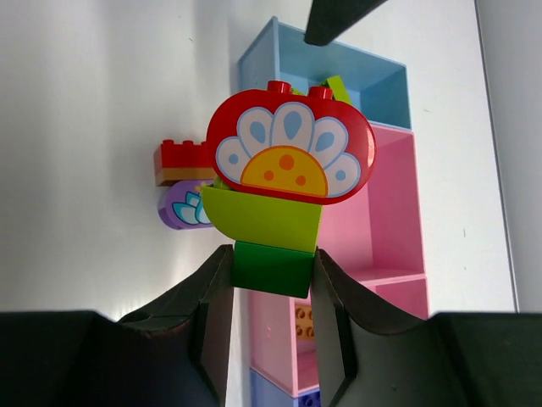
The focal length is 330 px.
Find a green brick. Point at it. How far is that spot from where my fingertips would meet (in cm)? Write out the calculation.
Where the fingertips would meet: at (270, 256), depth ≈ 14.9 cm
Green brick: at (266, 269), depth ≈ 13.1 cm
Ahead = object depth − fingertip depth = 13.1 − 14.9 = -1.8 cm
Right of the fingertips ≈ -0.1 cm
Down from the fingertips ≈ 0.3 cm
Straight-line distance = √(ahead² + right² + down²) = √((-1.8)² + (-0.1)² + 0.3²) = 1.8 cm
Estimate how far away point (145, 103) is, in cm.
28.3
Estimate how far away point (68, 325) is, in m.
0.033
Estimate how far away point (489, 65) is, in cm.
63.2
